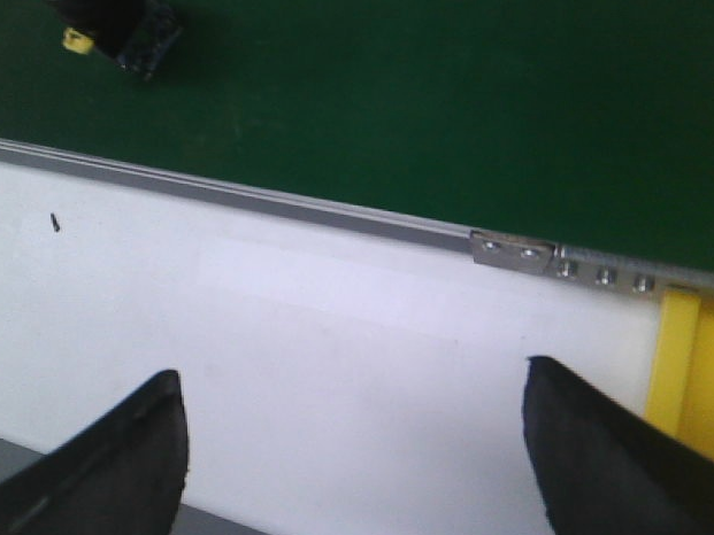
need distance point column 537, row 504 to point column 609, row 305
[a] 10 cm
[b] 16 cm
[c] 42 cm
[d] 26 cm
[a]

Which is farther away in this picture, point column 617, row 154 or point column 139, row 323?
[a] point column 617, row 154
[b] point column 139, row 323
[b]

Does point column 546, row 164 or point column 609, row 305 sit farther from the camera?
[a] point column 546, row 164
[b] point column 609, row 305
[b]

